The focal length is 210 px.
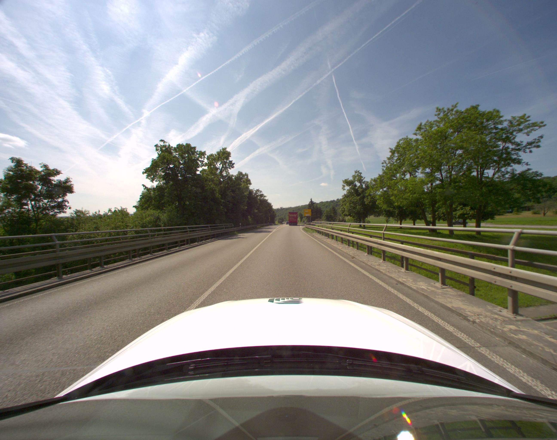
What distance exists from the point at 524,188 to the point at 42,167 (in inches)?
1766

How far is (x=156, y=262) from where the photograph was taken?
27.4 ft

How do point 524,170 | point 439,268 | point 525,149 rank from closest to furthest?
point 439,268, point 524,170, point 525,149

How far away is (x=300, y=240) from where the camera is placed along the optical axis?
15.3 metres

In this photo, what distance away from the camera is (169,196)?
2037 centimetres

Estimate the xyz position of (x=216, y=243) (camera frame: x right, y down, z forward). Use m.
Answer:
(-4.68, 1.76, 14.78)

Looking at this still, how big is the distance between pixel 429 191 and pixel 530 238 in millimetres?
11588

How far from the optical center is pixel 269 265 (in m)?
7.07

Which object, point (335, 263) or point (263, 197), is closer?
point (335, 263)

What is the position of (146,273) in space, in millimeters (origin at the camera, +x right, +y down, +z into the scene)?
(-4243, 1685, 6527)

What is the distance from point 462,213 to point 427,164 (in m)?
20.5

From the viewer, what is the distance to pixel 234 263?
24.6 feet

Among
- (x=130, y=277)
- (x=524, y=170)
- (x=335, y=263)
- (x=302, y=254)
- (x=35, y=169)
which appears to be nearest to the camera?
(x=130, y=277)

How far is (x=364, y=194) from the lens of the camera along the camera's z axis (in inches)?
1607

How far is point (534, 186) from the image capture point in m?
21.8

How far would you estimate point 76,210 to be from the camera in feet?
48.3

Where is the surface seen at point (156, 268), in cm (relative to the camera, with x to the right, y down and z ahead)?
(-427, 167, 710)

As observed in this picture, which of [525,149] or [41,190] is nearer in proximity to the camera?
[41,190]

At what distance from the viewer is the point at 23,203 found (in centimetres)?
1437

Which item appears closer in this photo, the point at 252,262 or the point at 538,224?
the point at 252,262

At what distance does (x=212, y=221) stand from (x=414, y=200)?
27.1 m

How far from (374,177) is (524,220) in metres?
66.6

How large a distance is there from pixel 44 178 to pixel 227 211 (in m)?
18.5
